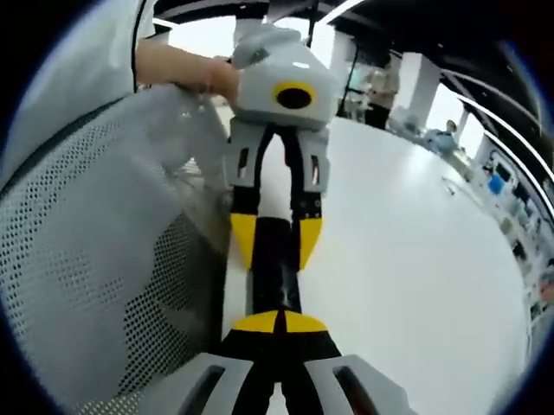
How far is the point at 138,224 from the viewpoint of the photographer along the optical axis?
135mm

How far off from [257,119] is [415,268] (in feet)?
0.801

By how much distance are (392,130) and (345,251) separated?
3.012 m

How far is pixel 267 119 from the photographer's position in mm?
133

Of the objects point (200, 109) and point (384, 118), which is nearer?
point (200, 109)

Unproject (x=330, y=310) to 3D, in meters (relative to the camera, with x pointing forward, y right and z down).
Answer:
(0.142, 0.045, 0.076)

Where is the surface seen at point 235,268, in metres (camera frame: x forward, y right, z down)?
(0.157, -0.038, 0.041)

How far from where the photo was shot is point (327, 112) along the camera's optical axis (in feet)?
0.378

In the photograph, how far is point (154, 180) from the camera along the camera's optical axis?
0.525 feet

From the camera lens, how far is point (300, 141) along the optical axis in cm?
14.7

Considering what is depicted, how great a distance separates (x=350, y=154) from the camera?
378 mm

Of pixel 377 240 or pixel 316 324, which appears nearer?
pixel 316 324

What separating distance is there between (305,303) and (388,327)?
8.9cm

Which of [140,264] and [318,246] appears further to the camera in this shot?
[318,246]

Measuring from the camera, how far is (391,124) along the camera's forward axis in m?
2.175

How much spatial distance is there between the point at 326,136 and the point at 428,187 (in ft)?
1.365

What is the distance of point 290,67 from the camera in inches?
3.18

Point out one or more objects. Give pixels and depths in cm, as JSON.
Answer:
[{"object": "remote", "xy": [275, 268], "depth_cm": 14.8}]
